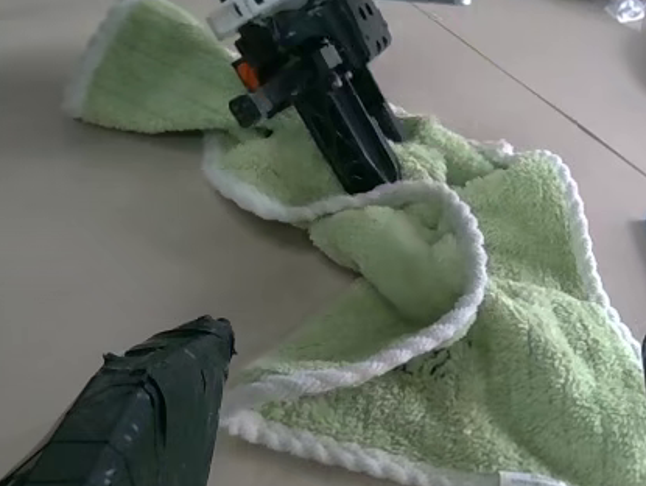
Taking the spot at <477, 276> as the reference, how far behind it is the spot at <539, 237> in depth? Give it in inches.

Around 1.6 inches deeper.

am i right that the spot at <528, 449> is further from camera than the spot at <196, 368>
(yes/no)

yes

In terms of depth, which comes first from the camera: the spot at <632, 125> or the spot at <368, 418>?

the spot at <368, 418>

Say the depth of the spot at <598, 352>. Give it in inches.

That's 8.8 inches.

